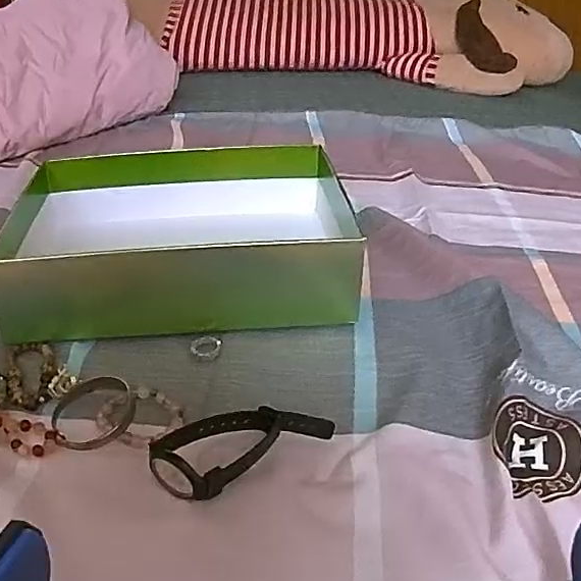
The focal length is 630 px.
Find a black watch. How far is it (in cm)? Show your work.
Pixel: (171, 469)
Edges: (157, 480), (303, 415)
Span in the image = sqrt((303 - 157)**2 + (480 - 415)**2) = 160 px
Actual span ~ 9.6 cm
Distance from the camera = focal length * actual span / span in the image = 630 * 9.6 / 160 = 37.8 cm
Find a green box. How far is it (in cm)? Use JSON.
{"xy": [268, 252], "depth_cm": 42.5}
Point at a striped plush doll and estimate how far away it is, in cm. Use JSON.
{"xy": [466, 36], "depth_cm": 105.4}
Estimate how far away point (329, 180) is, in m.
0.557
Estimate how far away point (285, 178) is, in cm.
60.2
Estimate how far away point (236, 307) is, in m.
0.447
